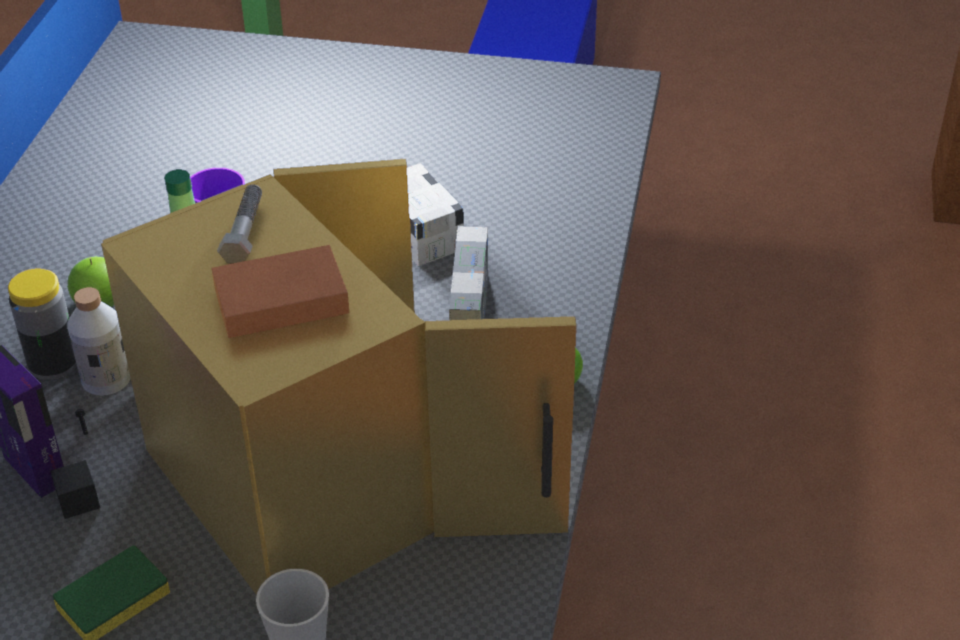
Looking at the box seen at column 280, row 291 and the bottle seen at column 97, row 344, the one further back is the bottle.
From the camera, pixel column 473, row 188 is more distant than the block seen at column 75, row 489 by 0.50 m.
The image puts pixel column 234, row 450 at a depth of 1.54 m.
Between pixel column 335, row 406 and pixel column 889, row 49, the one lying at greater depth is pixel column 889, row 49.
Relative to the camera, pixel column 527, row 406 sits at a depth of 1.62 m.
